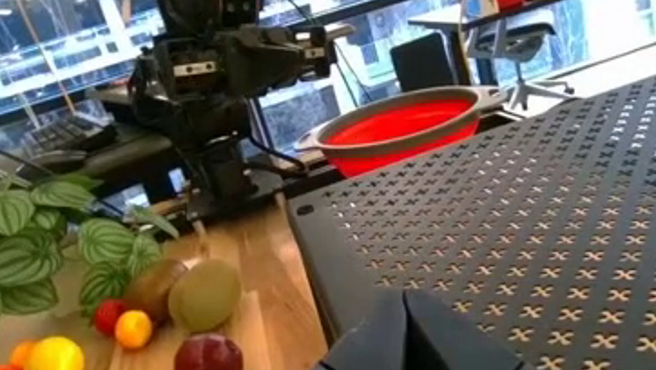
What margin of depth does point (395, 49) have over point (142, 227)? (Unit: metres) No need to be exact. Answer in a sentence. Seen from the camera, point (395, 49) lies further off than point (142, 227) by about 2.67 m.
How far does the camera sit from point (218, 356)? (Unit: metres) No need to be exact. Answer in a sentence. In camera coordinates, point (218, 356) has a depth of 0.41 m.
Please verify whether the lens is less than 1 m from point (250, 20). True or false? True.
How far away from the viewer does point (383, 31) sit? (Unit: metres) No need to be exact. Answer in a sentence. Point (383, 31) appears at a camera distance of 3.67 m.
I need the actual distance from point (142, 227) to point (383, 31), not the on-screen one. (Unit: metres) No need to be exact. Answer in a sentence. The Euclidean distance from point (142, 227) to point (383, 31) measures 3.15 m.
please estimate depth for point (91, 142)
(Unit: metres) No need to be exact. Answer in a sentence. The range from the camera to point (91, 142) is 1.20 m.
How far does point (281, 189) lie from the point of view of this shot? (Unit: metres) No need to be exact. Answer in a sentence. Point (281, 189) has a depth from the camera of 0.79 m.
